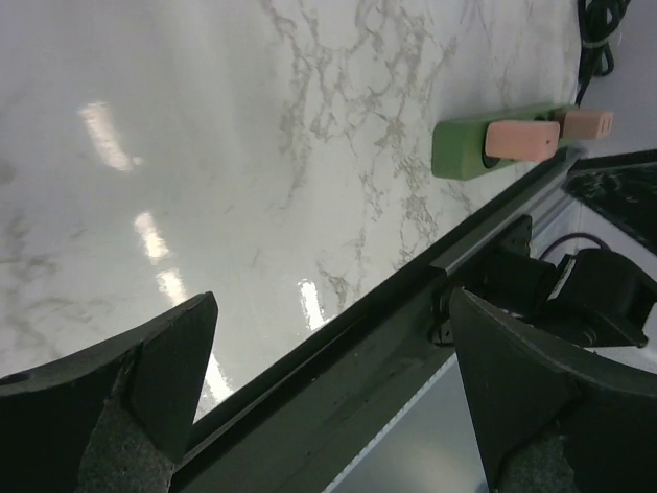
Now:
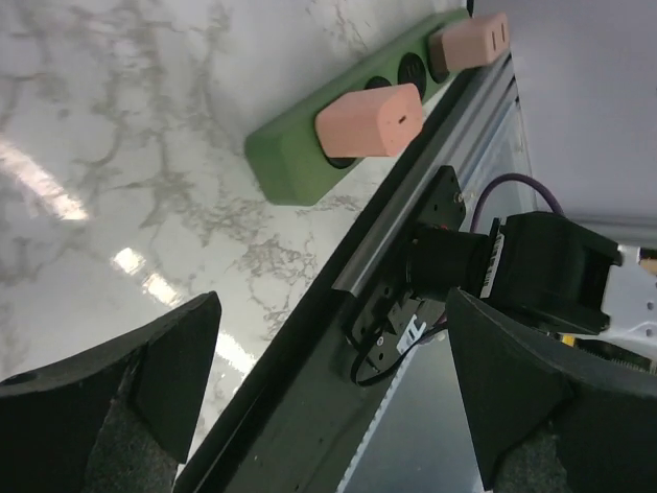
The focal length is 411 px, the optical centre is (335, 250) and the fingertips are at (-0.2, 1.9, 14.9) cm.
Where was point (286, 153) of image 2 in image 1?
[465, 138]
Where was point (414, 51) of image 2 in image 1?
[543, 116]
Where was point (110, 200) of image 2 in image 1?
[371, 118]
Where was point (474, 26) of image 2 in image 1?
[591, 112]
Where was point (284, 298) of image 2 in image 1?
[413, 245]
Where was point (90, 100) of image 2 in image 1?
[387, 58]
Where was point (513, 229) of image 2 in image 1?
[582, 258]
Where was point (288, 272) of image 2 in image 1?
[422, 228]
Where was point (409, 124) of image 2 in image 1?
[550, 147]
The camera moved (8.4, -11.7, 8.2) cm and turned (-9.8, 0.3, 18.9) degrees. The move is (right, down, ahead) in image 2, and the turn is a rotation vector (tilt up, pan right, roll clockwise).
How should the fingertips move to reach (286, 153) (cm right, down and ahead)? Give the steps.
Match in image 1: (465, 138)
Lens distortion: small
Corrected for the turn = (465, 138) rotated by (9.8, -0.3, -18.9) degrees = (414, 20)
Disparity in y = 20 - 153 = -133 px
Pixels from centre = 20 - 250 = -230 px
Depth = (focal length * move down - pixels from centre * move ahead) / disparity = (411 * (-11.7) - (-230) * 8.2) / (-133) = (-4808.7 - (-1886)) / (-133) = -2922.7 / (-133) = 22.0 cm
Right of the camera = (x - centre x) * depth / focal length = (286 - 335) * 22.0 / 411 = -2.6 cm
Down from the camera = (y - centre y) * depth / focal length = (153 - 250) * 22.0 / 411 = -5.2 cm
Offset = (right, down, depth) - fingertips = (-2.6, -5.2, 22.0) - (-0.2, 1.9, 14.9) = (-2.4, -7.1, 7.1) cm
Would closing now pinch that exact spot? no
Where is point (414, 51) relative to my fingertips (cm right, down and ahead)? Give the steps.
Match in image 1: (543, 116)
Lens distortion: small
Corrected for the turn = (543, 116) rotated by (9.8, -0.3, -18.9) degrees = (487, -33)
Disparity in y = -33 - 51 = -84 px
Pixels from centre = -33 - 250 = -283 px
Depth = (focal length * move down - pixels from centre * move ahead) / disparity = (411 * (-11.7) - (-283) * 8.2) / (-84) = (-4808.7 - (-2320.6)) / (-84) = -2488.1 / (-84) = 29.6 cm
Right of the camera = (x - centre x) * depth / focal length = (414 - 335) * 29.6 / 411 = 5.7 cm
Down from the camera = (y - centre y) * depth / focal length = (51 - 250) * 29.6 / 411 = -14.3 cm
Offset = (right, down, depth) - fingertips = (5.7, -14.3, 29.6) - (-0.2, 1.9, 14.9) = (5.9, -16.2, 14.7) cm
Would closing now pinch that exact spot? no
